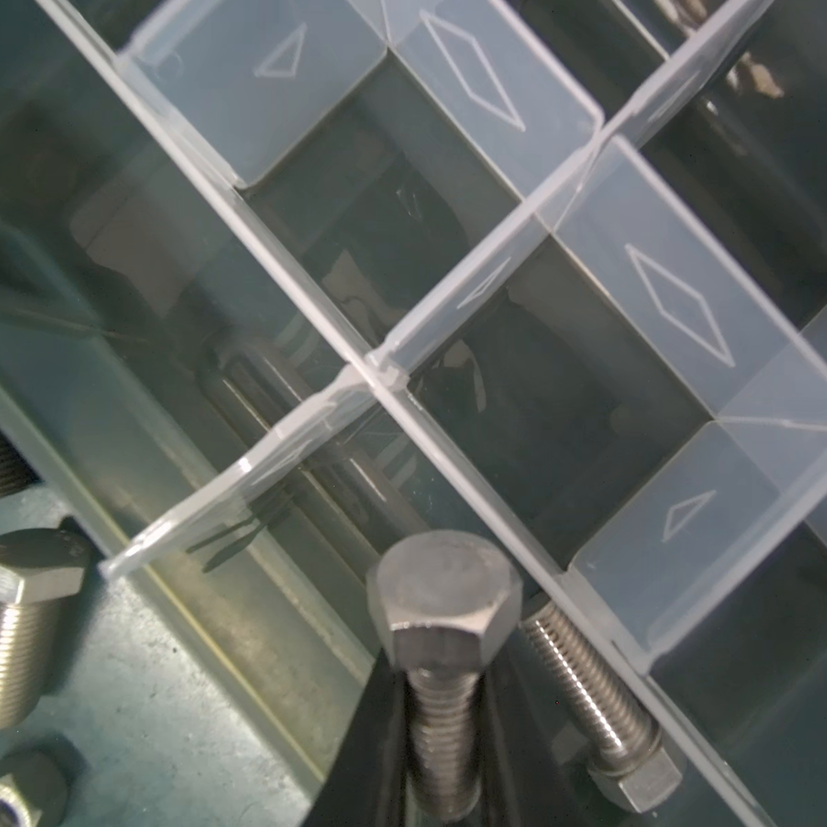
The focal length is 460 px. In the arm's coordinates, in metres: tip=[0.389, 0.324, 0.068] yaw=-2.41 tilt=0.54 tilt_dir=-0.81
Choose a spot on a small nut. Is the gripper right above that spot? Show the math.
Small nut: at (18, 790)
Going straight down, the gripper lands at: (434, 663)
Offset right in the picture ≈ -0.122 m
Offset up in the picture ≈ -0.052 m
Picture right, in the arm's axes = (cos(yaw), sin(yaw)) = (cos(-2.41), sin(-2.41)) = (-0.744, -0.668)
Picture up, in the arm's axes = (-sin(yaw), cos(yaw)) = (0.668, -0.744)
Move = offset right · picture right + offset up · picture up = -0.122 · (-0.744, -0.668) + (-0.052) · (0.668, -0.744) = (0.056, 0.120) m
Target = tip + move = (0.389, 0.324) + (0.056, 0.120) = (0.445, 0.444) m
Length of the move = √(0.056² + 0.120²) = 0.132 m
Lined up (within 0.02 m)? 0.132 ≥ 0.02, so no
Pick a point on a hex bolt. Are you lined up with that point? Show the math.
Hex bolt: at (0, 469)
Going straight down, the gripper lands at: (434, 663)
Offset right in the picture ≈ -0.129 m
Offset up in the picture ≈ 0.035 m
Picture right, in the arm's axes = (cos(yaw), sin(yaw)) = (cos(-2.41), sin(-2.41)) = (-0.744, -0.668)
Picture up, in the arm's axes = (-sin(yaw), cos(yaw)) = (0.668, -0.744)
Move = offset right · picture right + offset up · picture up = -0.129 · (-0.744, -0.668) + 0.035 · (0.668, -0.744) = (0.119, 0.060) m
Target = tip + move = (0.389, 0.324) + (0.119, 0.060) = (0.508, 0.384) m
Length of the move = √(0.119² + 0.060²) = 0.133 m
Lined up (within 0.02 m)? 0.133 ≥ 0.02, so no
